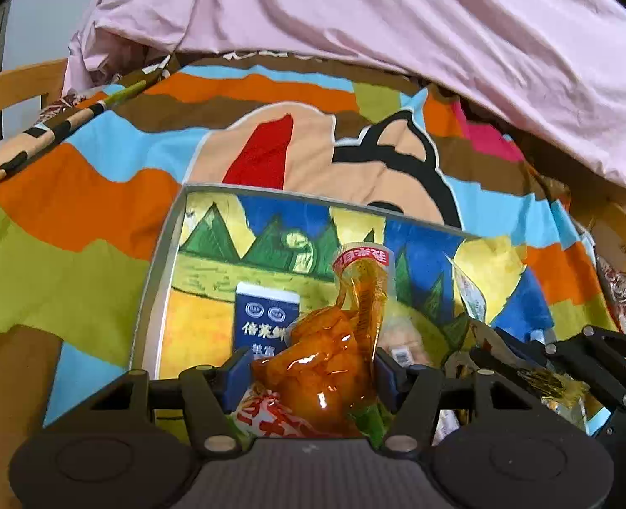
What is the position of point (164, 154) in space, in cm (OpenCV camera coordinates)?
(-13.2, -9.2, 24.5)

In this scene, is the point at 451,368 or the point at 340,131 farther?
the point at 340,131

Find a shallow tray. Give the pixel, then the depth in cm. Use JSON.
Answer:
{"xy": [159, 277], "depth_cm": 17.6}

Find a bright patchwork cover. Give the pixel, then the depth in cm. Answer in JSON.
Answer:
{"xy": [80, 190], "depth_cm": 19.2}

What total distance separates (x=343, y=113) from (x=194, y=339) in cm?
27.7

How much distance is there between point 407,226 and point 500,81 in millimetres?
363

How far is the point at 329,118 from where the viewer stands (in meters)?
0.308

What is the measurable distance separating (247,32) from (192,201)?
0.382 m

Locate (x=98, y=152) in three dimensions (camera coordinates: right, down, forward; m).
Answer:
(-0.194, -0.097, 0.220)

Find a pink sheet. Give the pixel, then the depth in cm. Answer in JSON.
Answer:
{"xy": [434, 44], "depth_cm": 38.8}

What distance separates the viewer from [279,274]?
8.92 inches

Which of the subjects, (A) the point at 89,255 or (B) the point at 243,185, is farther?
(B) the point at 243,185

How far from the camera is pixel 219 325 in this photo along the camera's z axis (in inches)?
7.30

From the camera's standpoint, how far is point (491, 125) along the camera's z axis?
430mm

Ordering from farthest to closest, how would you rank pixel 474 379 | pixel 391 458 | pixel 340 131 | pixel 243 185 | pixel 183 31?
pixel 183 31 → pixel 340 131 → pixel 243 185 → pixel 474 379 → pixel 391 458

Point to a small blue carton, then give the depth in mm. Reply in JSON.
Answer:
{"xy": [268, 319], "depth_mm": 196}

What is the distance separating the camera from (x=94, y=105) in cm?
26.3

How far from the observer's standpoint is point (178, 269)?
0.202 metres

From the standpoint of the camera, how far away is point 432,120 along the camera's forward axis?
36.7cm

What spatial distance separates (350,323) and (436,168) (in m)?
0.265

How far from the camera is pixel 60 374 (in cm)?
10.2
